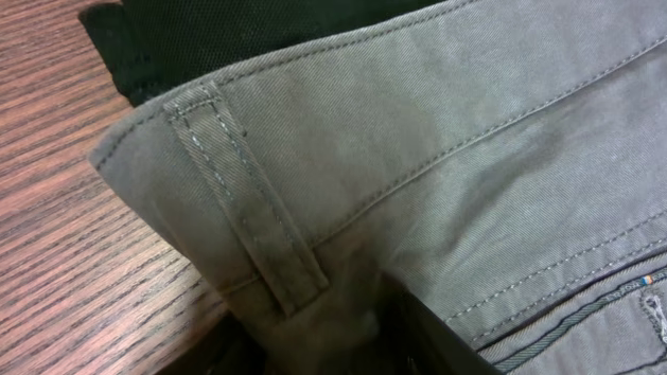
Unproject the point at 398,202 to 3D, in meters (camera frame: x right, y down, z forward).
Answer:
(0.016, 0.004, 0.087)

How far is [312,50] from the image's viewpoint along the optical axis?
8.1 centimetres

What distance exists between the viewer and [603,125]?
10.8 cm

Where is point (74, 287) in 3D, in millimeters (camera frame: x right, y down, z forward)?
(-74, 29, 97)

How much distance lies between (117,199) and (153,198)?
0.043m

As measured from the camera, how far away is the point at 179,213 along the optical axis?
0.073 m

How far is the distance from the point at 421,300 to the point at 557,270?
0.146ft

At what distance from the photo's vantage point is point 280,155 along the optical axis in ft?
0.254

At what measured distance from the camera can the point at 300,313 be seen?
7.8cm

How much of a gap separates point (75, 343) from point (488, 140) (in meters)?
0.128

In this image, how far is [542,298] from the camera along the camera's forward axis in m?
0.098

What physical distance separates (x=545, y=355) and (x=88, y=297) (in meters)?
0.130

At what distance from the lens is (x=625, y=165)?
4.27 inches

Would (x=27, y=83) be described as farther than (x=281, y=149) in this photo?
Yes

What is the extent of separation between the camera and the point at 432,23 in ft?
0.305

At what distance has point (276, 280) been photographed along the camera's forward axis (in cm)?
7.6

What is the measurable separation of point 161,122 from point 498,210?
0.088 m

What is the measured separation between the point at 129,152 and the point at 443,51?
8.2 cm

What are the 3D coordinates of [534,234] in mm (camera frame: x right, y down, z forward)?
(58, 14, 99)

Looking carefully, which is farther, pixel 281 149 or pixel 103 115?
pixel 103 115
